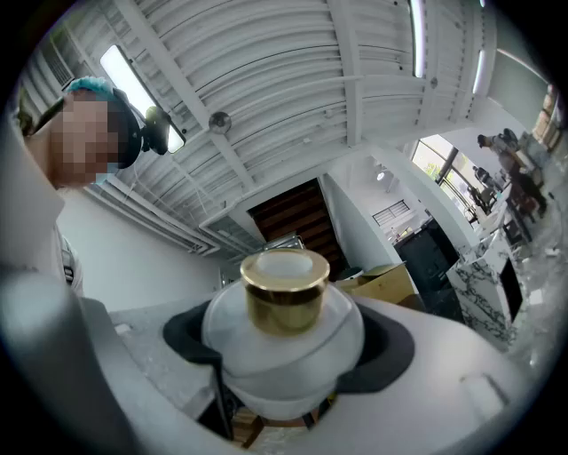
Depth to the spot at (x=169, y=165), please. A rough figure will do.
~51 in.

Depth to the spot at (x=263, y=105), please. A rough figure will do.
~46 in.

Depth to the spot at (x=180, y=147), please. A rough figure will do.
~38 in.

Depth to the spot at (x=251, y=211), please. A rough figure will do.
~90 in.

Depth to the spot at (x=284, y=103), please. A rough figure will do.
~48 in.

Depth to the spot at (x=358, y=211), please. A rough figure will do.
~59 in.

